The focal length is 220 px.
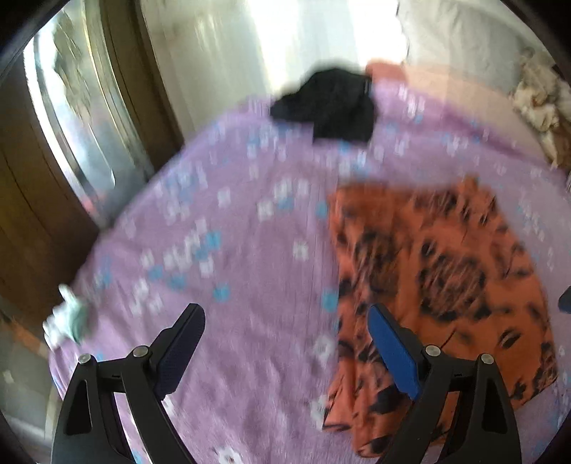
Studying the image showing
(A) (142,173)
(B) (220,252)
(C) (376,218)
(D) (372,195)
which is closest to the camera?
(C) (376,218)

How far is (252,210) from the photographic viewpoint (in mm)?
297

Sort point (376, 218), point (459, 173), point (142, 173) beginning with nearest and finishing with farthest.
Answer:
point (376, 218), point (459, 173), point (142, 173)

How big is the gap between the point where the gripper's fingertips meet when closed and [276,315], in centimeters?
6.2

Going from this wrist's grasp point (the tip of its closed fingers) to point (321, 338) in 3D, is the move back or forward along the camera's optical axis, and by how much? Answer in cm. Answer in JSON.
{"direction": "forward", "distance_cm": 3.4}

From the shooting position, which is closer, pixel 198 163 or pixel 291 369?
pixel 291 369

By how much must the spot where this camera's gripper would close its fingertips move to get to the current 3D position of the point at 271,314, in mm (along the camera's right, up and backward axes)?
(-12, -26, -57)

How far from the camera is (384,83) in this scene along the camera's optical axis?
1.358 ft

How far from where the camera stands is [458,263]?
0.463 ft

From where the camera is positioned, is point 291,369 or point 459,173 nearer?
point 291,369

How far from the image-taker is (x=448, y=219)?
19.0 cm

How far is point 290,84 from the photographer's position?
68.3 centimetres

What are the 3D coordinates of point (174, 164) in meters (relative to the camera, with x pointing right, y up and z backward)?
(-0.291, 0.215, -0.498)

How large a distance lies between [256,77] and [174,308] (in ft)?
2.880

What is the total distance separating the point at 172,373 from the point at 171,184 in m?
0.432

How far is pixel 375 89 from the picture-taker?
0.436 meters

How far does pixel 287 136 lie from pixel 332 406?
483 mm

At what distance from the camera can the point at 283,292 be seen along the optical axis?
20.2cm

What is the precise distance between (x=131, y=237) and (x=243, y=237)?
215mm

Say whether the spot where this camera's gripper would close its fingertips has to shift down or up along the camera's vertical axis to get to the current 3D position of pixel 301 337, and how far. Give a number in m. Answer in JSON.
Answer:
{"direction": "down", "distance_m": 0.041}

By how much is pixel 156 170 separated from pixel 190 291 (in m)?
0.801

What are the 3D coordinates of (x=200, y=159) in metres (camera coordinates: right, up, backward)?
(-0.200, 0.204, -0.462)

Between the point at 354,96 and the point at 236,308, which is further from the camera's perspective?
the point at 354,96

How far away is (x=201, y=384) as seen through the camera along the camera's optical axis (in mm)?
147

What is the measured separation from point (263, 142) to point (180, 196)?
21.5cm

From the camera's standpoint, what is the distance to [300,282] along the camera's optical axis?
0.206m

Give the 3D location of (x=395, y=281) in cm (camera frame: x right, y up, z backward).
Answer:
(7.8, -2.6, -14.0)
